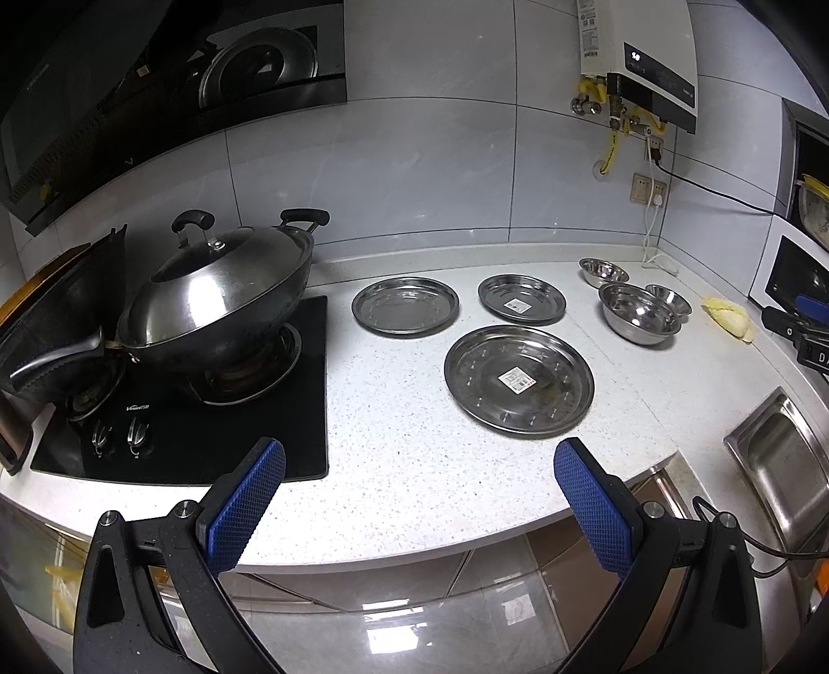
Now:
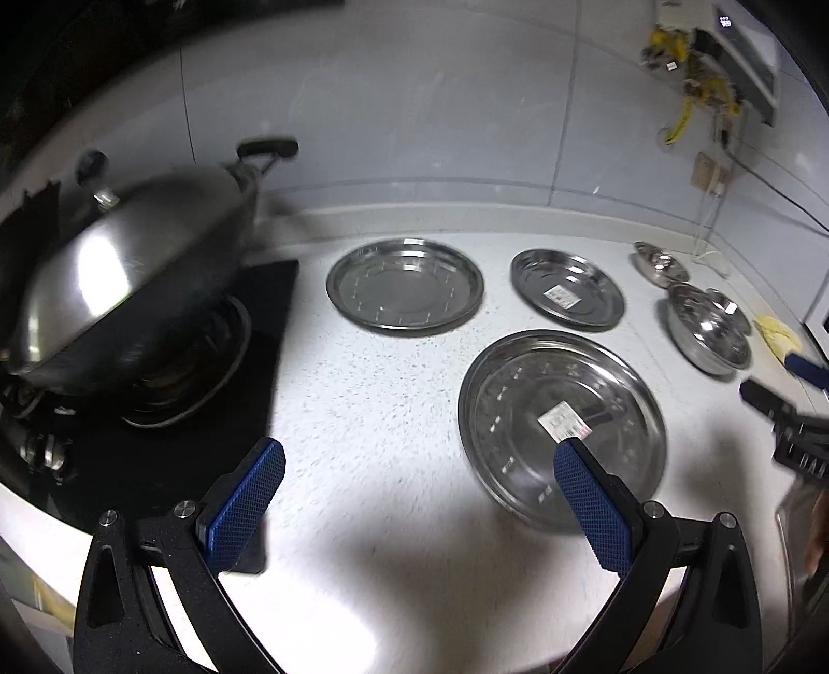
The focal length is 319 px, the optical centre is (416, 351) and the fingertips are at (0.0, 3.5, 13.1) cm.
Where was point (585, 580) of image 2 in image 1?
[542, 468]
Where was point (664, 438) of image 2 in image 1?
[593, 384]
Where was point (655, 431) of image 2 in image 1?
[586, 380]
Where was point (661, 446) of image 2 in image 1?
[591, 388]
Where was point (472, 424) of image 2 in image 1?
[454, 381]
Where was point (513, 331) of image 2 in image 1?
[478, 327]
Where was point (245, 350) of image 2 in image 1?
[299, 353]
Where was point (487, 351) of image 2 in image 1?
[460, 340]
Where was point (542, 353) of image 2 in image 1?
[501, 340]
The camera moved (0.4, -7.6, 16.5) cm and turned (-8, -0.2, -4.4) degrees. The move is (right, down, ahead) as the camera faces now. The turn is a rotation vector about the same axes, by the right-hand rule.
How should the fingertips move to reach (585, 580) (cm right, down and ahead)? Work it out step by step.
In image 1: (542, 468)
Lens distortion: too large to triangulate
Estimated depth ≈ 16.7 cm
Right of the camera ≈ 12.7 cm
Down from the camera ≈ 17.3 cm
From the fingertips = (right, down, depth) − fingertips = (12.7, 17.3, 16.7) − (0.0, 3.5, 13.1) = (12.7, 13.8, 3.6) cm
Would the fingertips close on that exact spot? no
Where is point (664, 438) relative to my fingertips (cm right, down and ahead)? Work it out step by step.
In image 1: (593, 384)
Lens distortion: too large to triangulate
Estimated depth ≈ 23.3 cm
Right of the camera ≈ 24.3 cm
Down from the camera ≈ 8.6 cm
From the fingertips = (right, down, depth) − fingertips = (24.3, 8.6, 23.3) − (0.0, 3.5, 13.1) = (24.3, 5.1, 10.2) cm
Would the fingertips close on that exact spot? no
